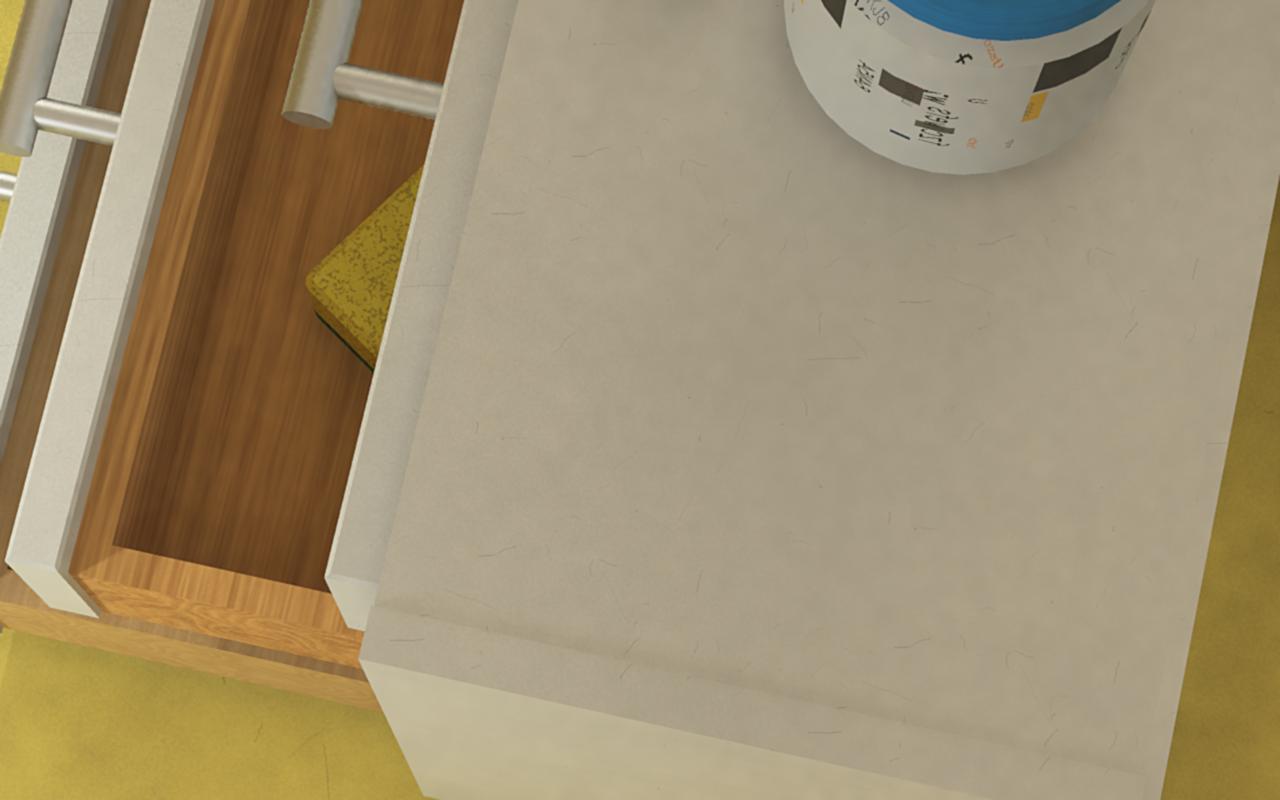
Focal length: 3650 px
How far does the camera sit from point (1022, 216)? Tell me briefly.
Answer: Roughly 28.3 inches from the viewpoint.
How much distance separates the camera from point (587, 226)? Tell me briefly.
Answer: 28.2 inches.
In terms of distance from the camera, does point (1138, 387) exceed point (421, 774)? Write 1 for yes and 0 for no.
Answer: 0
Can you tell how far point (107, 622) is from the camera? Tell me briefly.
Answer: Depth: 35.1 inches.
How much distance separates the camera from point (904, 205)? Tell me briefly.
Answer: The depth is 28.3 inches.
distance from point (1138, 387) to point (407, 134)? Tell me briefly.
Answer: They're about 9.5 inches apart.
